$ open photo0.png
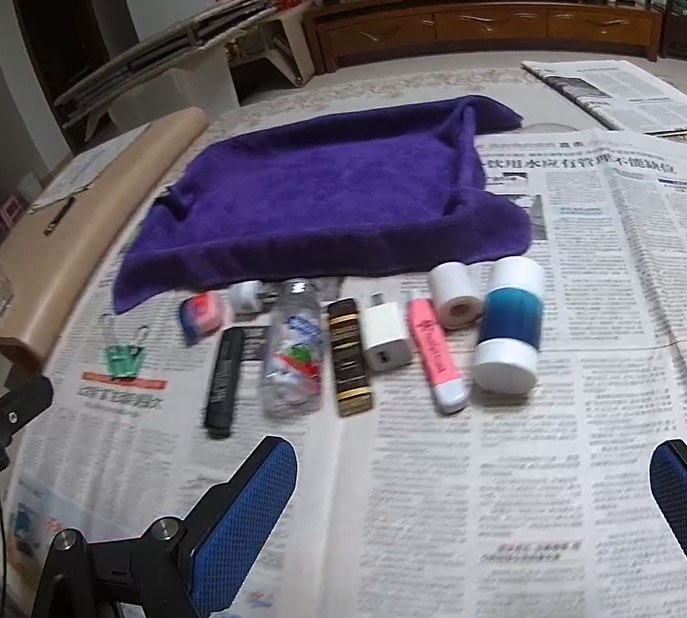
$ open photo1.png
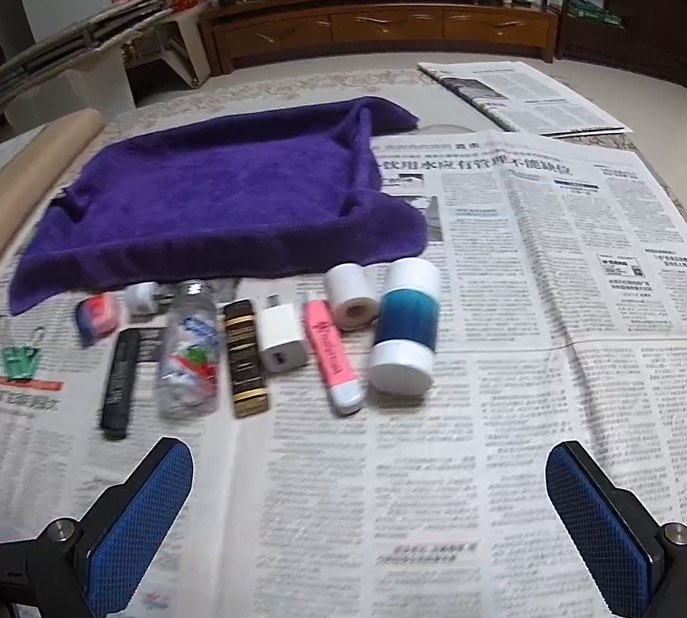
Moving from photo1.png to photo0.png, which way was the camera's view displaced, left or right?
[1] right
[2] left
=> 2
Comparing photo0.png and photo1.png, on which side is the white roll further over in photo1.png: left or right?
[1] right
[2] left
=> 2
